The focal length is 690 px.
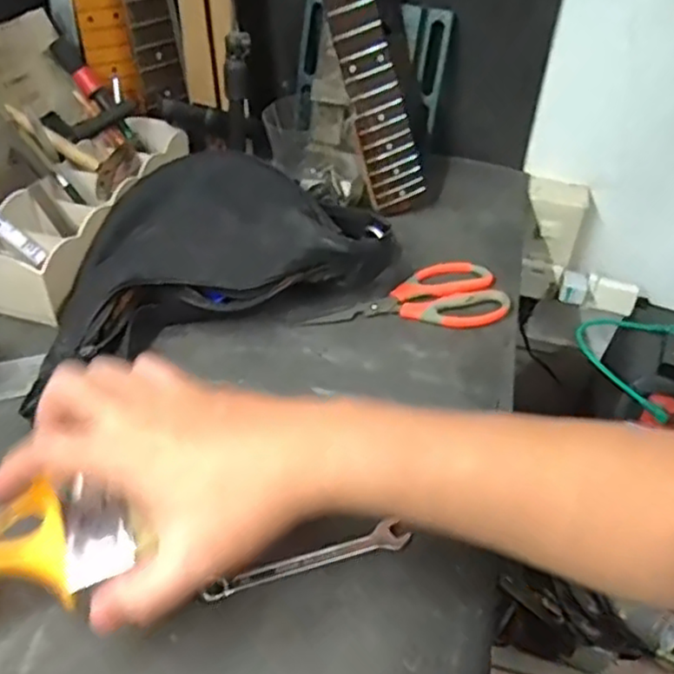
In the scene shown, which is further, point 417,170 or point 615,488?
point 417,170

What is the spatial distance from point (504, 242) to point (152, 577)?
1.652 feet

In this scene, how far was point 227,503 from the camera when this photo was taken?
0.343 m

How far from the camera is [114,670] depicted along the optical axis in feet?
1.235

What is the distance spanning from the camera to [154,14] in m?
0.743

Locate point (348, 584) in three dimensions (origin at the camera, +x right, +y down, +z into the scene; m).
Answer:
(0.007, 0.151, 0.421)

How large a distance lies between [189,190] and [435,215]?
26.3cm

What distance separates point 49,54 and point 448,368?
0.552 m

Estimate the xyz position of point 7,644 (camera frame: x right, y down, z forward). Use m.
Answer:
(-0.184, 0.172, 0.383)

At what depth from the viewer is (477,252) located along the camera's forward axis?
0.708 m

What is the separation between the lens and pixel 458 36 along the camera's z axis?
759 millimetres

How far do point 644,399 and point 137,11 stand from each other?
2.236ft

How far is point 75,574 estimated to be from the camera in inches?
13.95

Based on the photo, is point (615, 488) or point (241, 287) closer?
point (615, 488)

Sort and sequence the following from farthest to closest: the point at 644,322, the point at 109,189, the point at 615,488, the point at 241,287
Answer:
1. the point at 644,322
2. the point at 109,189
3. the point at 241,287
4. the point at 615,488

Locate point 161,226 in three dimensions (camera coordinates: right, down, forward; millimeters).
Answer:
(-155, -98, 607)

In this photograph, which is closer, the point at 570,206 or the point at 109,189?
the point at 109,189

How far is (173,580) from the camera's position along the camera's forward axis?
13.34 inches

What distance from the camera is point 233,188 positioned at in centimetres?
62.6

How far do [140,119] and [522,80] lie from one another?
16.98 inches

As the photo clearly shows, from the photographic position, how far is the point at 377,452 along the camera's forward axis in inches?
13.90

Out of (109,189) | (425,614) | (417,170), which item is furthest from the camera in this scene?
(417,170)

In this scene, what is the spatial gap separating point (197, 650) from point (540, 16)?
69.3 centimetres
